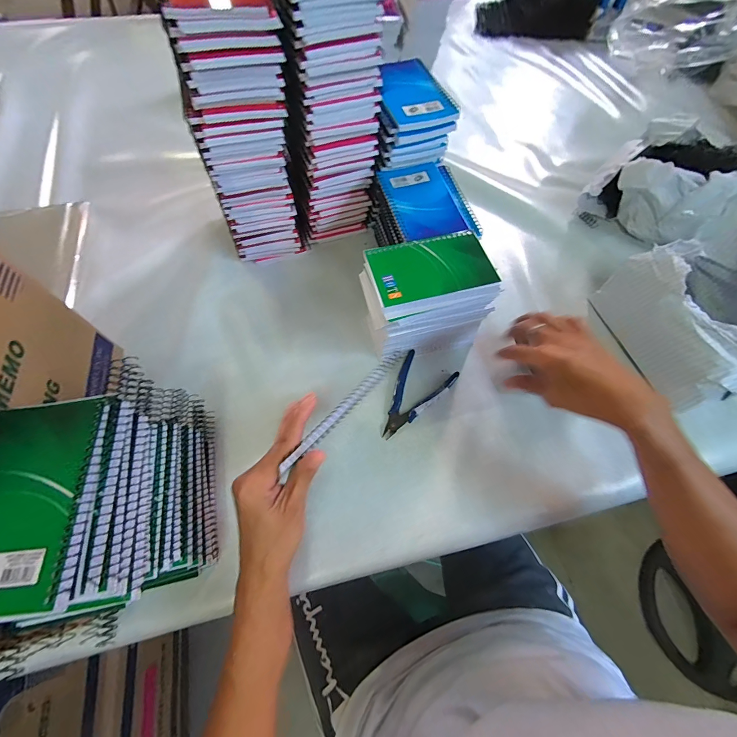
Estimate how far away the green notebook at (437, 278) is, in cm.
37.1
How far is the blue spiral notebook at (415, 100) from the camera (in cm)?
42.9
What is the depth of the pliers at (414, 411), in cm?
42.6
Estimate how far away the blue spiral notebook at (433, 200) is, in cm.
43.0
